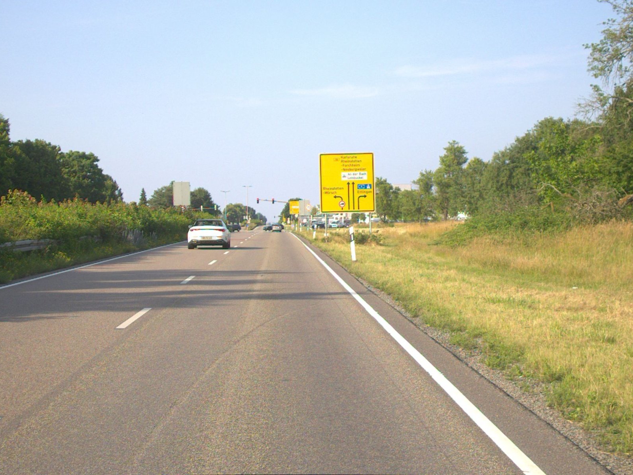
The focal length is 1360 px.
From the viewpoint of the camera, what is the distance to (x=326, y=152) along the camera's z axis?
73.8m

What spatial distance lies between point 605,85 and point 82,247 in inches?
1140

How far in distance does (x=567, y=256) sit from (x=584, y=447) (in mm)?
30356

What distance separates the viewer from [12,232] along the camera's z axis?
108 ft

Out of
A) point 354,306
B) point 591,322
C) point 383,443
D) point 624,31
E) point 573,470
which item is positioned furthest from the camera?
point 624,31

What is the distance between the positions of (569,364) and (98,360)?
4798 mm

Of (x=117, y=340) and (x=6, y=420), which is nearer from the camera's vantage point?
(x=6, y=420)

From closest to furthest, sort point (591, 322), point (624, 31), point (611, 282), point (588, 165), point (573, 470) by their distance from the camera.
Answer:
1. point (573, 470)
2. point (591, 322)
3. point (611, 282)
4. point (624, 31)
5. point (588, 165)

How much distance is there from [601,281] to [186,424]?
2073 cm

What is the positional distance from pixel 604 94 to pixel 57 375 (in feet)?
173

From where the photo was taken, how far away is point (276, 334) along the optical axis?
17.3m

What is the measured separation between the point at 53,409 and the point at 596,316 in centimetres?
1155

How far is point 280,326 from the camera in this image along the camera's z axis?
1842 centimetres

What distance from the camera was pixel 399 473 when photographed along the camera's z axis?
8.08 m

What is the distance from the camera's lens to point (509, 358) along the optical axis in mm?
13927

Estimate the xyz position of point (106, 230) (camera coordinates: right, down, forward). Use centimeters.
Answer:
(-780, -25, 5022)

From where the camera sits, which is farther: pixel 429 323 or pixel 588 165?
pixel 588 165

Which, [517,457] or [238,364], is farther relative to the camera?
[238,364]

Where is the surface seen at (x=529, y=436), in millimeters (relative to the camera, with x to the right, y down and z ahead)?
(1473, 1365, 9410)

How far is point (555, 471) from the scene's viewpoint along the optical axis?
8115mm

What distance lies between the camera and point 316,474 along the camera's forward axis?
26.4ft

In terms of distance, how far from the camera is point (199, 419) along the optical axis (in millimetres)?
10162

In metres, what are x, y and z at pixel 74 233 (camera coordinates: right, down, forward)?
(-7.66, -0.11, 42.80)
